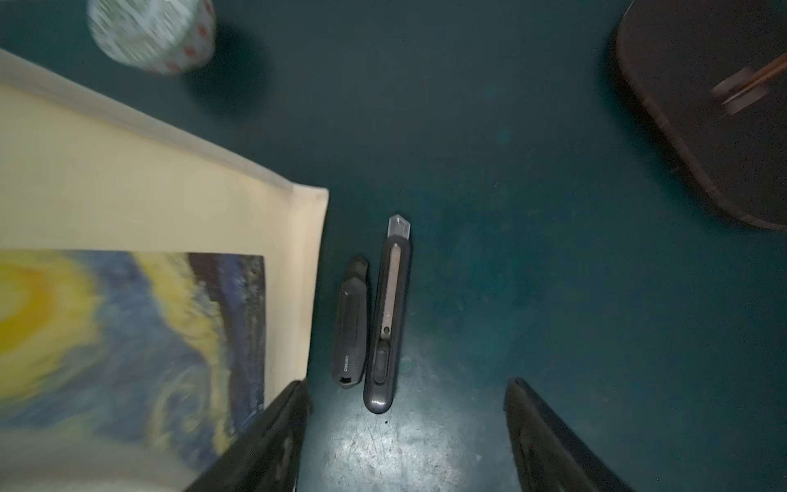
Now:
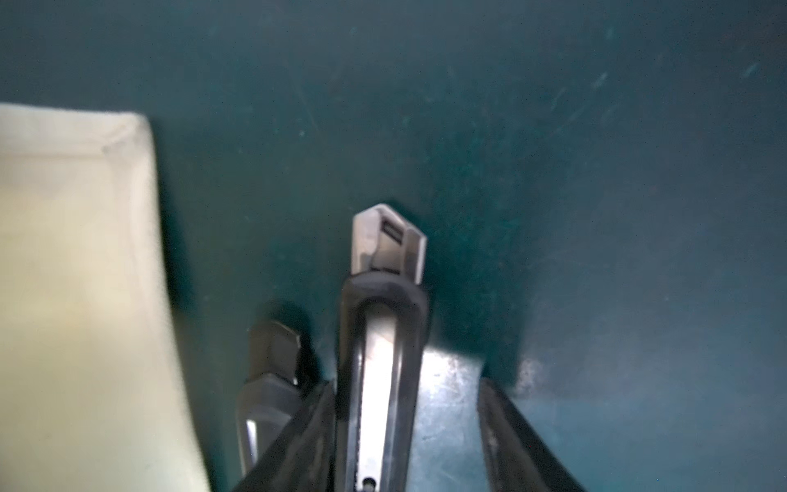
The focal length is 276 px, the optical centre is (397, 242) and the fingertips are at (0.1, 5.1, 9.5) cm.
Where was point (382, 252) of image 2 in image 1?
[397, 230]
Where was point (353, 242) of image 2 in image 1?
[388, 227]
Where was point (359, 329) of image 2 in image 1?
[389, 253]
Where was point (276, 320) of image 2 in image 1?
[356, 261]
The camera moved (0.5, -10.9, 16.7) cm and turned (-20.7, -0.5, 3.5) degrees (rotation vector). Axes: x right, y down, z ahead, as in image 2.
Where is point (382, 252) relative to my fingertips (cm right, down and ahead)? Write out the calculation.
In image 1: (397, 230)
Lens distortion: small
Corrected for the turn = (397, 230) rotated by (20.7, 0.5, -3.5) degrees = (395, 124)
Shift in y = 124 - 252 = -128 px
Pixels from centre = 124 - 242 = -118 px
Depth = (focal length * move down - pixels from centre * move ahead) / shift = (276 * (-10.9) - (-118) * 16.7) / (-128) = (-3008.4 - (-1970.6)) / (-128) = -1037.8 / (-128) = 8.1 cm
Right of the camera = (x - centre x) * depth / focal length = (382 - 397) * 8.1 / 276 = -0.4 cm
Down from the camera = (y - centre y) * depth / focal length = (252 - 242) * 8.1 / 276 = 0.3 cm
Offset = (right, down, depth) - fingertips = (-0.4, 0.3, 8.1) - (0.1, 5.1, 9.5) = (-0.5, -4.8, -1.4) cm
Would the fingertips close on that exact spot? no
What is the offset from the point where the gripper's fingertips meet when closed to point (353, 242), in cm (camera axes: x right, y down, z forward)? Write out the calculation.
In image 1: (388, 227)
Lens distortion: small
Corrected for the turn = (388, 227) rotated by (20.7, 0.5, -3.5) degrees = (385, 121)
Shift in y = 121 - 242 = -121 px
Pixels from centre = 121 - 242 = -121 px
Depth = (focal length * move down - pixels from centre * move ahead) / shift = (276 * (-10.9) - (-121) * 16.7) / (-121) = (-3008.4 - (-2020.7)) / (-121) = -987.7 / (-121) = 8.2 cm
Right of the camera = (x - centre x) * depth / focal length = (353 - 397) * 8.2 / 276 = -1.3 cm
Down from the camera = (y - centre y) * depth / focal length = (242 - 242) * 8.2 / 276 = 0.0 cm
Offset = (right, down, depth) - fingertips = (-1.3, 0.0, 8.2) - (0.1, 5.1, 9.5) = (-1.4, -5.1, -1.3) cm
Would the fingertips close on that exact spot? no
